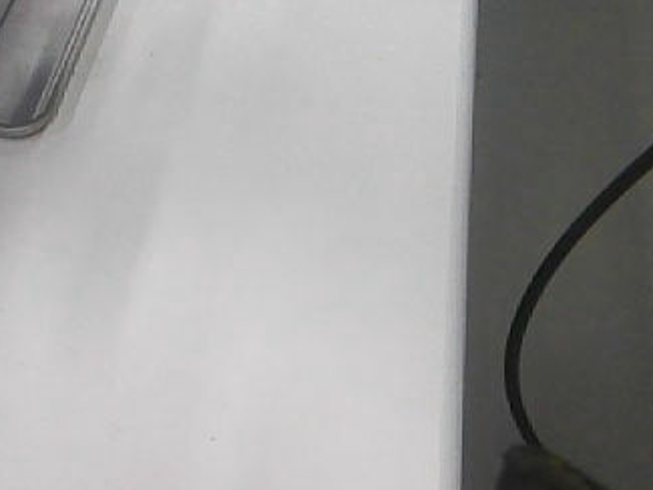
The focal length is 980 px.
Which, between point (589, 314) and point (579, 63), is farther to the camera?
point (579, 63)

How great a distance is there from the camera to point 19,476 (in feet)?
1.077

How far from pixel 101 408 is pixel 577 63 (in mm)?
1309

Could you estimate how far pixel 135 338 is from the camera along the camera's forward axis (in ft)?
1.205

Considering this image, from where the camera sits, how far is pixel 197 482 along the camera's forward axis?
0.332 m

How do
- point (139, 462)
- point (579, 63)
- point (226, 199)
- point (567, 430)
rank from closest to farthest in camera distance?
point (139, 462)
point (226, 199)
point (567, 430)
point (579, 63)

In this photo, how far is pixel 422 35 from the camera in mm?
484

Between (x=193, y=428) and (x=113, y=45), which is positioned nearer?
(x=193, y=428)

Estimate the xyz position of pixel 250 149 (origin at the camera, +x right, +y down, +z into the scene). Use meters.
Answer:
(-0.033, -0.042, 0.433)

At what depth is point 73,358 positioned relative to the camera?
360 mm

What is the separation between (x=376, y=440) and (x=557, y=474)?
9.84 inches

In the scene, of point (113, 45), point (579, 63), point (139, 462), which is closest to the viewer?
point (139, 462)

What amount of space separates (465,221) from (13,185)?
0.190m

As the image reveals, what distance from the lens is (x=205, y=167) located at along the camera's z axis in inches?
16.72

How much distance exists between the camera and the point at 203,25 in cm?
48.4

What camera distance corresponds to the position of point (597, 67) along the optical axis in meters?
1.529

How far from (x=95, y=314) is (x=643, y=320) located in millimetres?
998

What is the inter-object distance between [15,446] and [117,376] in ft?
0.147

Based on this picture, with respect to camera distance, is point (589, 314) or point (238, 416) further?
point (589, 314)

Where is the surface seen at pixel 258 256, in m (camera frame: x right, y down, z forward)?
(-0.027, 0.004, 0.396)

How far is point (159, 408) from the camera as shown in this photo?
349 millimetres

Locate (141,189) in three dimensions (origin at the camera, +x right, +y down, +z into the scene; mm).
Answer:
(-78, -24, 414)

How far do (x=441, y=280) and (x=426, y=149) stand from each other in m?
0.070
